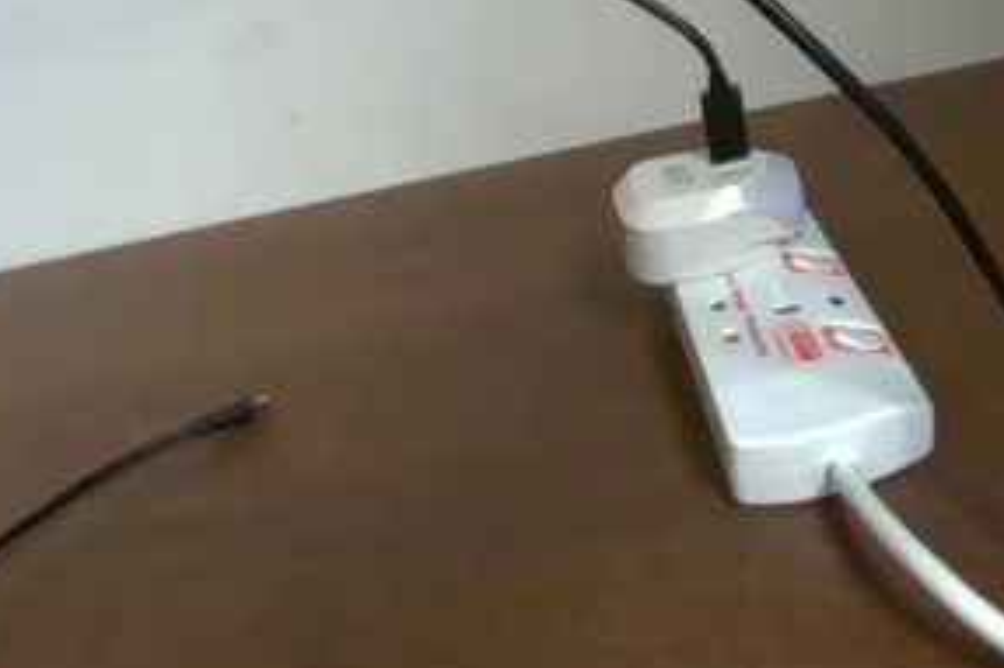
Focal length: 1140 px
Q1. The white adapter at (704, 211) would linger in the frame longest under a pan in which direction, right or left?
A) left
B) right
A1. B)

Q2. If you covered the left half of this photo with your hand, would most of the white adapter still be visible?
A) no
B) yes
A2. B)

